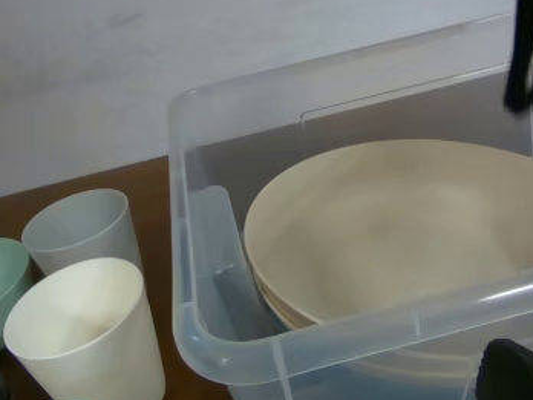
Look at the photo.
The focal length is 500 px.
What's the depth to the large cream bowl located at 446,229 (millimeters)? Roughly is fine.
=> 352 millimeters
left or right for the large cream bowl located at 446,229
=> Right
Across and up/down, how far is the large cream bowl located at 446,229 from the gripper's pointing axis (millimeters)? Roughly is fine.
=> Right 141 millimeters; down 106 millimeters
